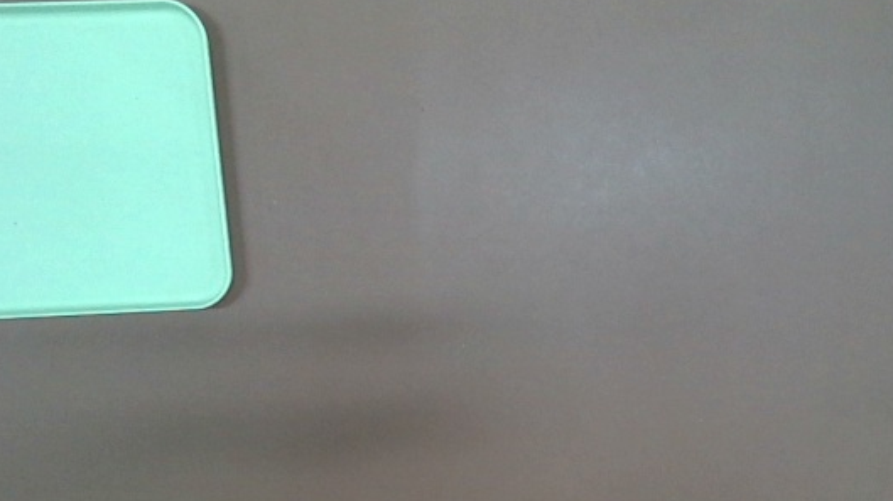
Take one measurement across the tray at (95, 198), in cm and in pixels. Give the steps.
Actual span ≈ 26.9 cm
Edges: (89, 3), (97, 313)
Span in pixels = √((97 − 89)² + (313 − 3)²) = 310 px
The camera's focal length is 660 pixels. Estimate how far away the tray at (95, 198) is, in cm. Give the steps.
Depth = focal length × actual span ÷ span in pixels = 660 × 26.9 ÷ 310 = 57.3 cm
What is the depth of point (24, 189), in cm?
57.4
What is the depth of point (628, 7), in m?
0.570
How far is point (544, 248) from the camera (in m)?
0.601
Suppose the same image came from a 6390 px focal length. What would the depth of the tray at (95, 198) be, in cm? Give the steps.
Depth = focal length × actual span ÷ span in pixels = 6390 × 26.9 ÷ 310 = 554.5 cm
